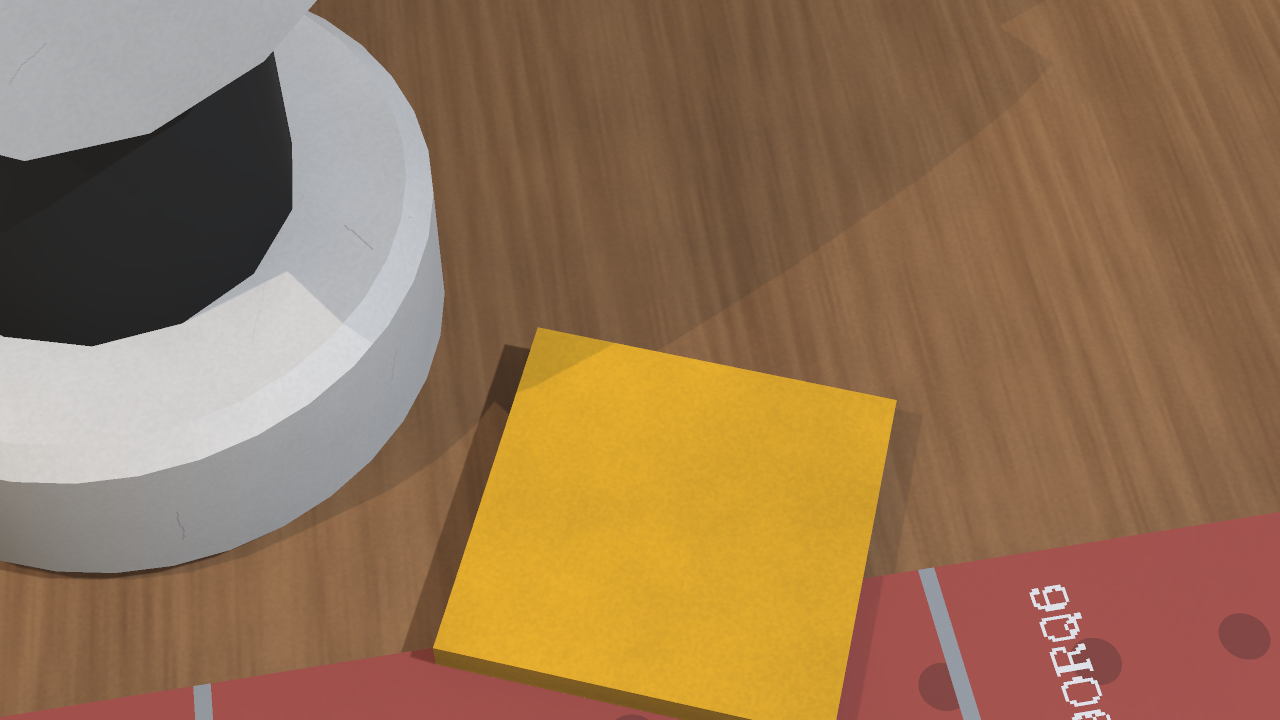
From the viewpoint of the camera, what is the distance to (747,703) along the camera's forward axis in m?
0.280

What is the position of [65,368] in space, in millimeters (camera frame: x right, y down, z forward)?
(-84, 1, 280)

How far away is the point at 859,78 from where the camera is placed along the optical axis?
36.3 cm

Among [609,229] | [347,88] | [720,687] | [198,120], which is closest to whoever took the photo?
[198,120]

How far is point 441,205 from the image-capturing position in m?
0.344

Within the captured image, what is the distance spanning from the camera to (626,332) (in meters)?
0.328

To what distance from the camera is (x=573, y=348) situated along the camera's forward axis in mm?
316

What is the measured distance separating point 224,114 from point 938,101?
5.90 inches

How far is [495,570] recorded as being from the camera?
0.959 ft

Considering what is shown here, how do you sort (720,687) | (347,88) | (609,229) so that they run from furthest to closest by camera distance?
(609,229), (347,88), (720,687)

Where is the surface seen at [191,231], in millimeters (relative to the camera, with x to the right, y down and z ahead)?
(-64, -18, 273)

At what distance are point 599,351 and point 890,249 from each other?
0.195 feet

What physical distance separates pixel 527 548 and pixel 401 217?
0.055 meters

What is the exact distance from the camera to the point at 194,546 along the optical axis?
0.294 metres

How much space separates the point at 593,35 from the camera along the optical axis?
36.8cm

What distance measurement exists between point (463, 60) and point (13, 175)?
12.8 cm

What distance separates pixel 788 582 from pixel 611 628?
0.028m

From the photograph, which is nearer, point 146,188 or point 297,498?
point 146,188

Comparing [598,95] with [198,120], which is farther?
[598,95]

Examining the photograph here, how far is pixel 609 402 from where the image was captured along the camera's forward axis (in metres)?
0.310

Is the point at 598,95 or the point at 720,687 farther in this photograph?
the point at 598,95

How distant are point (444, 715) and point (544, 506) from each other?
36mm

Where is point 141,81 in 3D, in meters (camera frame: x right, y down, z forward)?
(-0.059, -0.033, 0.227)
